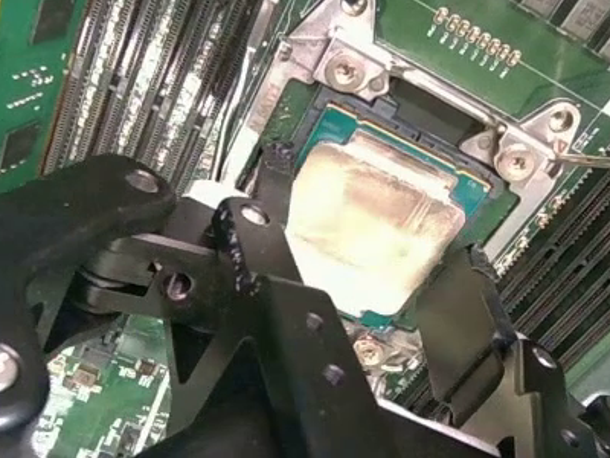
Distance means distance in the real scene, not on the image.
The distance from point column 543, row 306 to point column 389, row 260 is 2.0 inches.
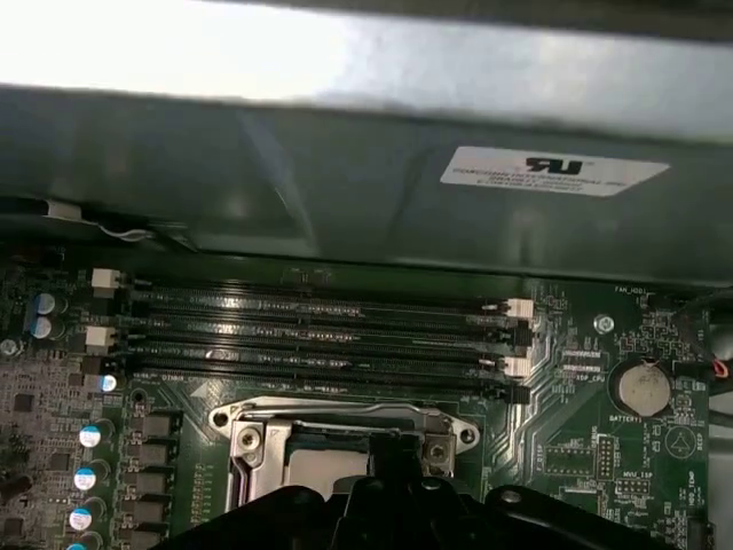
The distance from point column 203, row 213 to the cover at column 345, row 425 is 3.7 inches.
